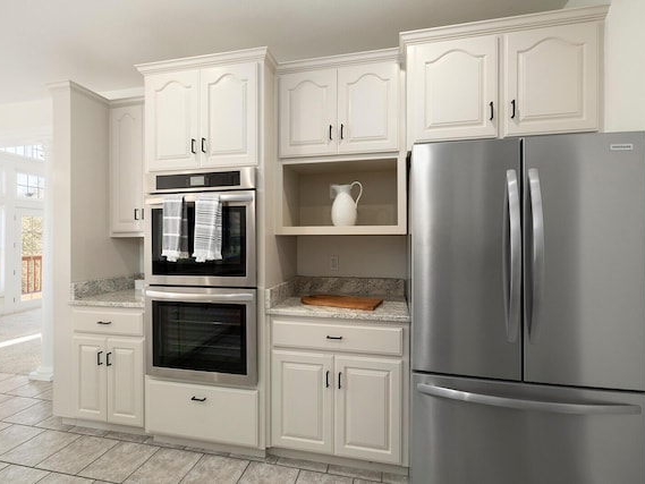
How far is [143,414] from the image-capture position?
232cm

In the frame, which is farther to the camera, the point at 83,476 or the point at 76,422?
the point at 76,422

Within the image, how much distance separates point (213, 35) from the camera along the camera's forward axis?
238 cm

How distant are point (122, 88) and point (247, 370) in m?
2.82

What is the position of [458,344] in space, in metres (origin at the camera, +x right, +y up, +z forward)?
(0.62, -0.46, 1.54)

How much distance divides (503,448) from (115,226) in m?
2.95

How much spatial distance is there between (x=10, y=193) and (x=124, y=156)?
4.94 meters

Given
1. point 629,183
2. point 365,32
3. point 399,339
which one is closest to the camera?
point 629,183

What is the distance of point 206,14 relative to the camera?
2.14 metres

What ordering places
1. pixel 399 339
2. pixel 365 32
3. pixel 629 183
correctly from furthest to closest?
pixel 365 32 → pixel 399 339 → pixel 629 183

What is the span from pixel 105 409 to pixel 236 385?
41.1 inches

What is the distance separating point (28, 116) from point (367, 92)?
3.41 metres

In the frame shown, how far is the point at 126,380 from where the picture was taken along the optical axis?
2345mm

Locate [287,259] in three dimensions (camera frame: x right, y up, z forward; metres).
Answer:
(-0.25, -0.12, 2.52)

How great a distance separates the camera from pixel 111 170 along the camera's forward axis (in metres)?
2.78

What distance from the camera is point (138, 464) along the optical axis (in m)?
2.09

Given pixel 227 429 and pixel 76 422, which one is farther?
pixel 76 422

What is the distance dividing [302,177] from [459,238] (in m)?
1.48

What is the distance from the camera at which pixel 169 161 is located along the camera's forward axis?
2.25 meters

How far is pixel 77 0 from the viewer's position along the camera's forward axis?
6.70ft

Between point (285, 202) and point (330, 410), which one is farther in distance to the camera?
point (285, 202)

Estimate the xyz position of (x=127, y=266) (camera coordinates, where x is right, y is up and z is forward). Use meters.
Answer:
(-1.67, -0.21, 3.00)

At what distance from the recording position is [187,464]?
82.1 inches
